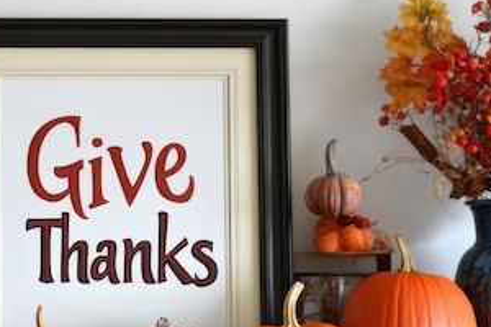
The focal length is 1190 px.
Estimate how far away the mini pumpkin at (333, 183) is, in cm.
175.4
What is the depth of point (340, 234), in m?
1.745
